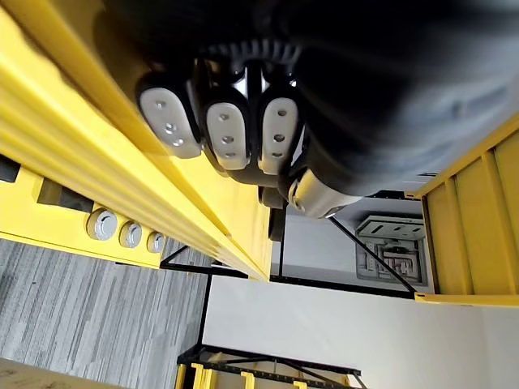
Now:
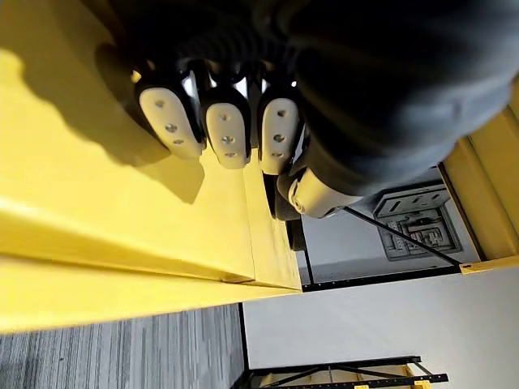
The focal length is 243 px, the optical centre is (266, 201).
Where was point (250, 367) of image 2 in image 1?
[203, 342]
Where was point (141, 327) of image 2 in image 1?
[113, 275]
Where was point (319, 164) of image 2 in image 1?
on the gripper
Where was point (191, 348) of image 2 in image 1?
[153, 308]
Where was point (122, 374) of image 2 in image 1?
[85, 313]
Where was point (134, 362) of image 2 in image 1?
[98, 305]
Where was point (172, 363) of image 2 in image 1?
[132, 316]
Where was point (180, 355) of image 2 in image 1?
[141, 311]
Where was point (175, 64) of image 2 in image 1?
on the gripper
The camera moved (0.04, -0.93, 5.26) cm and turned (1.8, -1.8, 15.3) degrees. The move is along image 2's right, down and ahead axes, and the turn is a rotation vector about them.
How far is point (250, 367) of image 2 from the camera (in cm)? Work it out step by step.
In image 1: (203, 342)
Lens distortion: small
Without the rotation = (203, 342) rotated by (-1.8, 1.8, -15.3) degrees = (251, 362)
Shift in y = 362 - 367 = -5 px, too small to triangulate
Estimated depth: about 207.6 cm
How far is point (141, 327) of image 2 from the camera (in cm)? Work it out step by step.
In image 1: (113, 275)
Lens distortion: small
Without the rotation = (113, 275) rotated by (-1.8, 1.8, -15.3) degrees = (147, 319)
Shift in y = 319 - 327 = -8 px, too small to triangulate
Estimated depth: about 104.7 cm
